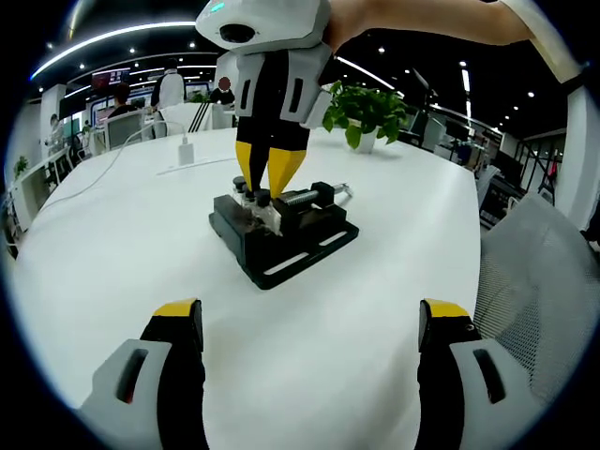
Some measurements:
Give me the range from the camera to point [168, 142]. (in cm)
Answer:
Somewhere near 66.1 centimeters.
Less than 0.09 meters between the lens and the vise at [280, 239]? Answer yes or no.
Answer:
No
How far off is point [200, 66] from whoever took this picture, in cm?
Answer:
394.4 centimeters from the camera.
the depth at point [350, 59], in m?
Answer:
Point [350, 59] sits about 3.894 meters away.
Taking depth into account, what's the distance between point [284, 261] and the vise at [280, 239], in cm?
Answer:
Best guess: 2.3 centimeters.
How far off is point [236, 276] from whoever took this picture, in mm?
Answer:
Looks like 172 millimeters.
